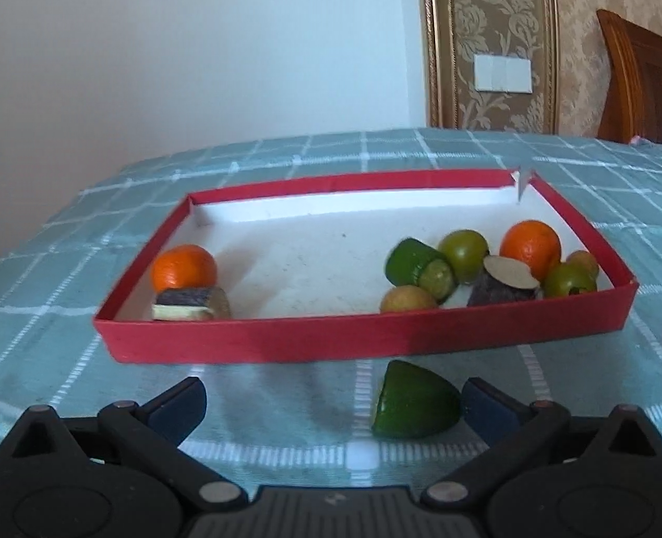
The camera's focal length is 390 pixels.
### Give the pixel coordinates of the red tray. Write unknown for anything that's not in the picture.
(366, 339)

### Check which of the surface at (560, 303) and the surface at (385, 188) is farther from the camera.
The surface at (385, 188)

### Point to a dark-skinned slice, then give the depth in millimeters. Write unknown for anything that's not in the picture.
(189, 304), 190 mm

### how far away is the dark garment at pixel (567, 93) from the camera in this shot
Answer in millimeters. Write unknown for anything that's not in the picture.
unknown

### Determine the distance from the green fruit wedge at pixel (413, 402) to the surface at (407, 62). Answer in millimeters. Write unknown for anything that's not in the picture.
About 888 mm

